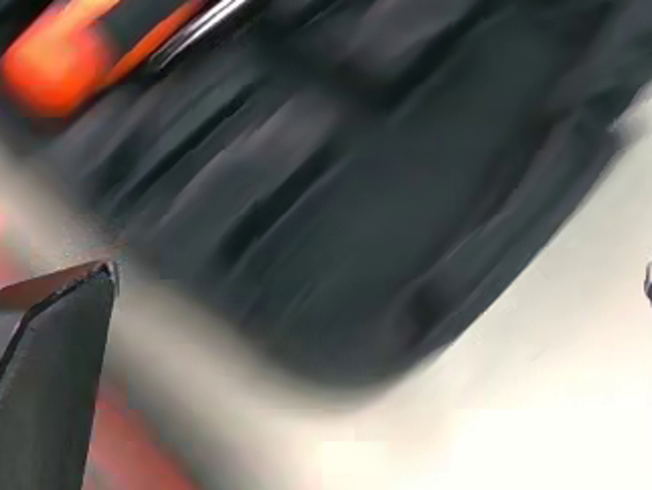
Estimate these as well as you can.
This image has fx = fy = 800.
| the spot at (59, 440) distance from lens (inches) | 3 |
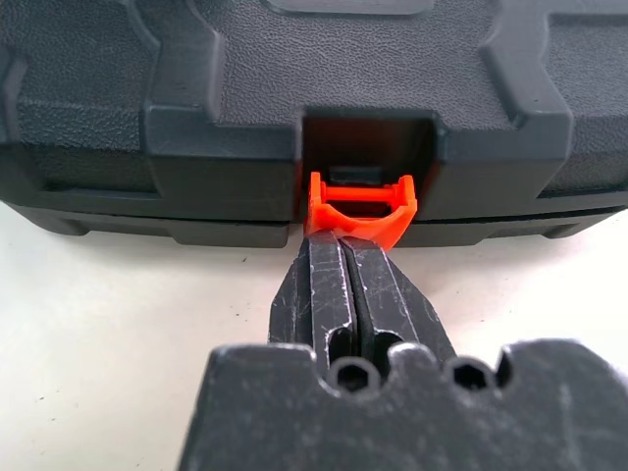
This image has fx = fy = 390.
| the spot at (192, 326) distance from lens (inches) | 5 |
